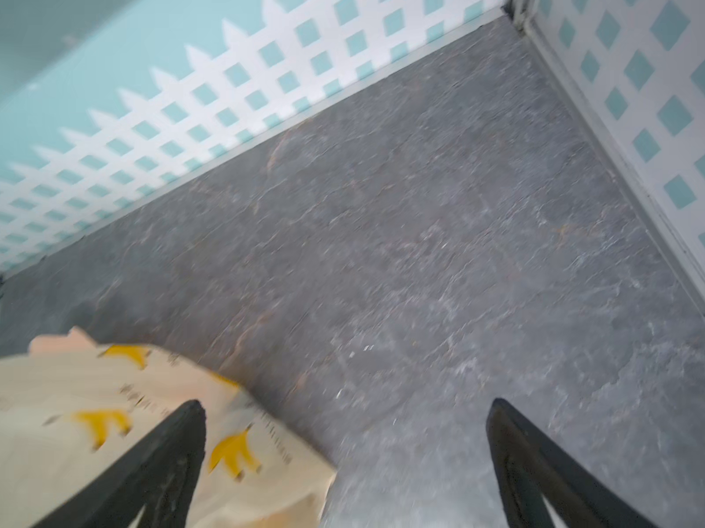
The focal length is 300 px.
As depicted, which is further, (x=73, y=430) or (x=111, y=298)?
(x=111, y=298)

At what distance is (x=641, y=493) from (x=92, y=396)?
51.9 cm

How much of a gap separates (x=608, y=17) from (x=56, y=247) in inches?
40.04

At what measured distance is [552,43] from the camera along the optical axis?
16.65 inches

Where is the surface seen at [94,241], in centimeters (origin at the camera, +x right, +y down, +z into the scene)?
(-52.3, -4.4, 58.2)

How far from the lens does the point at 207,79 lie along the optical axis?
1.397ft

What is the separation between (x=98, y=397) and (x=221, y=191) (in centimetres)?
32.8

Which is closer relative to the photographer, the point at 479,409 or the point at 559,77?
the point at 479,409

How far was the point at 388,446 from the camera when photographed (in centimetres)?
34.7

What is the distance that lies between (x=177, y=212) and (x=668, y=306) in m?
0.68

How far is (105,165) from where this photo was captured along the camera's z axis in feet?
1.67

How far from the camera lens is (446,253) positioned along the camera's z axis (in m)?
0.37

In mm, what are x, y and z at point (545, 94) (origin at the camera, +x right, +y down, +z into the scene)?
(248, -205, 378)

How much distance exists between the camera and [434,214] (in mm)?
389

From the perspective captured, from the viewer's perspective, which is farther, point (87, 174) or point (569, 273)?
point (87, 174)

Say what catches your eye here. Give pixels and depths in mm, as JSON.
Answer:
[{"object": "bag", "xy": [66, 401], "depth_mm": 266}]

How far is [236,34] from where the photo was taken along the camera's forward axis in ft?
1.26

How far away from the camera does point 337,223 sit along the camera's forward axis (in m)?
0.43
